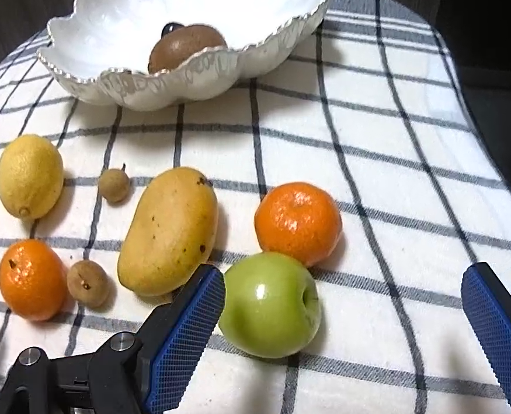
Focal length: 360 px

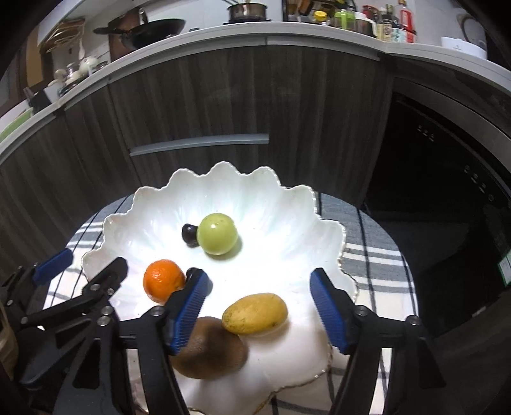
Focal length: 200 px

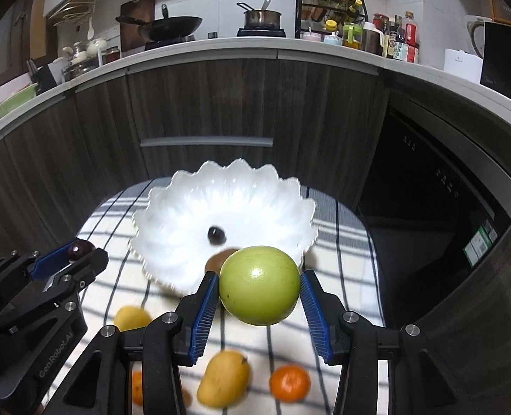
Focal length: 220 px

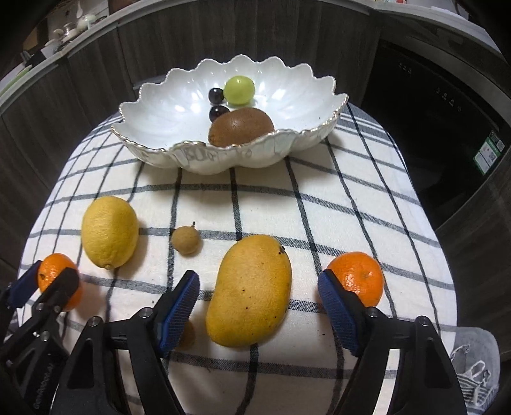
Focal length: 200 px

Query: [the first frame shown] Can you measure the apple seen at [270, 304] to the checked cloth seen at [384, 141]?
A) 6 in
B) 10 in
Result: A)
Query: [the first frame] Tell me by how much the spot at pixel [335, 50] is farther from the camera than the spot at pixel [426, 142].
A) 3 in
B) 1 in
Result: A)
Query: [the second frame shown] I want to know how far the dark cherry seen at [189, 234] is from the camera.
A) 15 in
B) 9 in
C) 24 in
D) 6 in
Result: B)
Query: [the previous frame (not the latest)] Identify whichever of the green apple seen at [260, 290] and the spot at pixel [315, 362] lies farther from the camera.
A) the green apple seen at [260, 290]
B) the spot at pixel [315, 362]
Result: B)
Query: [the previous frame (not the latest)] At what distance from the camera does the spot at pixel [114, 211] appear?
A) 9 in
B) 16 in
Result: B)
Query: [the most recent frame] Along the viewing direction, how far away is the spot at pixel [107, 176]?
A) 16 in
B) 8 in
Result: B)
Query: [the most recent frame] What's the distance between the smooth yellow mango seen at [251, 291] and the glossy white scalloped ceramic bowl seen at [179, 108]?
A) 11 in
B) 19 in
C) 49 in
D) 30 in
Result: A)
